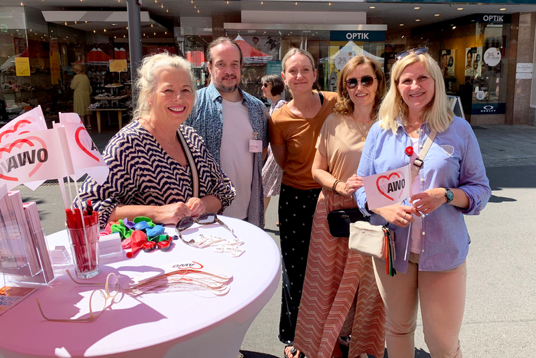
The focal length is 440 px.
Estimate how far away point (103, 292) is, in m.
1.428
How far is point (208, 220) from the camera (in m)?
2.076
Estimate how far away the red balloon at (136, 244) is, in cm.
183.6
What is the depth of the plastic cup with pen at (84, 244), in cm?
156.3
